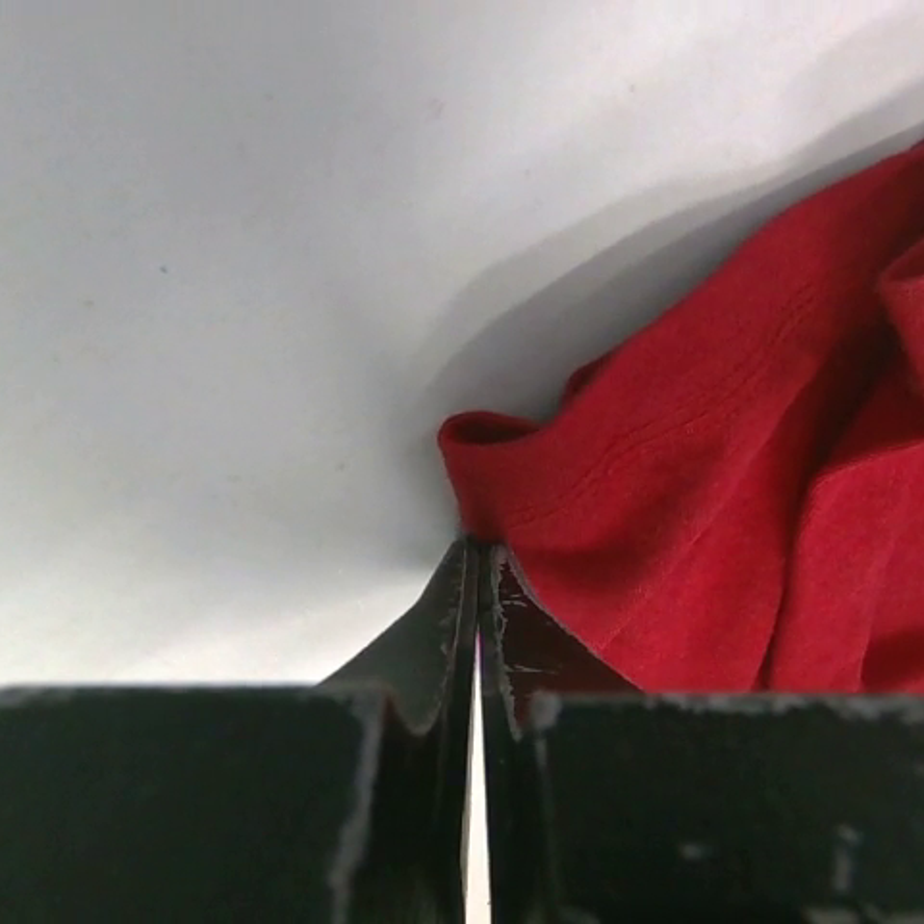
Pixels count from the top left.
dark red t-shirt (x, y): 786,501
